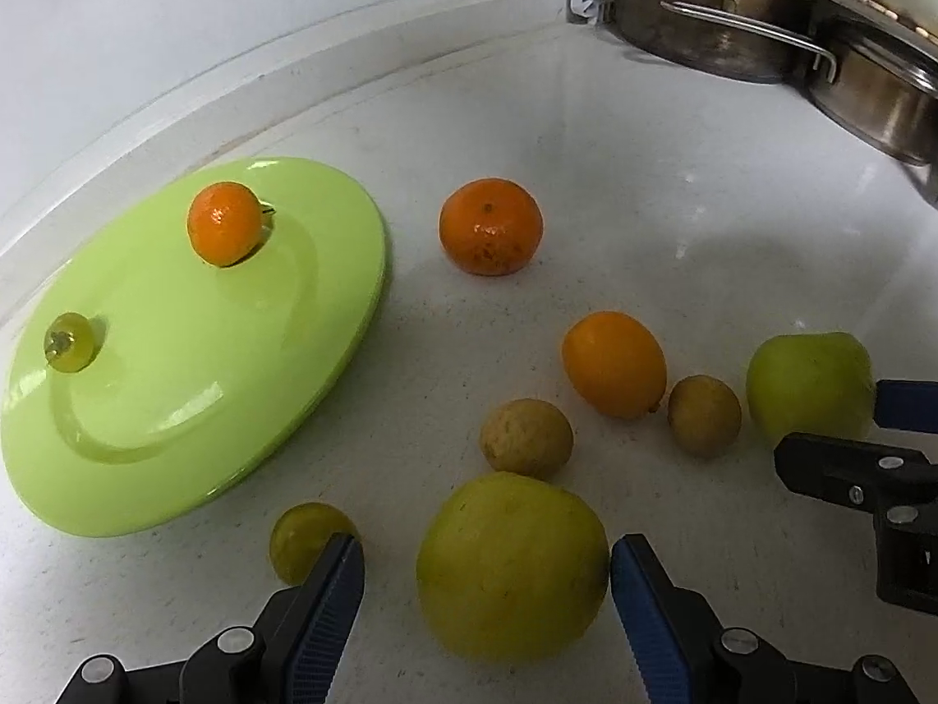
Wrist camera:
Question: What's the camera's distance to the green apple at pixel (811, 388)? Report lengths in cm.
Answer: 13.5 cm.

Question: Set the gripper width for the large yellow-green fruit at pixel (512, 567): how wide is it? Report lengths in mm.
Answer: 47 mm.

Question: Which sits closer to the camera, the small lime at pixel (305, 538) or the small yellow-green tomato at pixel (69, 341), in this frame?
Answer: The small lime.

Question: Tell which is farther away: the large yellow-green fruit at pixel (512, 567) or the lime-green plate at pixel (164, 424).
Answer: The lime-green plate.

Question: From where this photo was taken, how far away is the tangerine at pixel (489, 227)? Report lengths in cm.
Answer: 18.6 cm.

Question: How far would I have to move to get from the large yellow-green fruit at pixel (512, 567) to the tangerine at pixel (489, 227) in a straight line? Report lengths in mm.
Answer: 132 mm.

